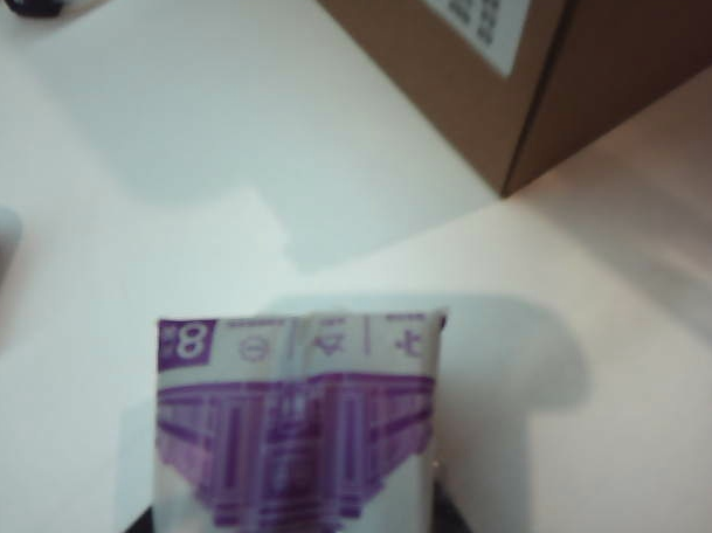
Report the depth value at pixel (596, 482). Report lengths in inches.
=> Roughly 4.6 in.
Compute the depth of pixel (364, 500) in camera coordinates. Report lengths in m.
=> Maybe 0.073 m.
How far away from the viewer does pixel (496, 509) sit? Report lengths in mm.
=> Estimated at 115 mm.
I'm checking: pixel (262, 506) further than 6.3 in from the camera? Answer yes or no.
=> No.
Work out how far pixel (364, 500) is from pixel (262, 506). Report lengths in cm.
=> Somewhere around 1.4 cm.
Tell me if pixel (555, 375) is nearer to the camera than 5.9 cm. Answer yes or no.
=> No.
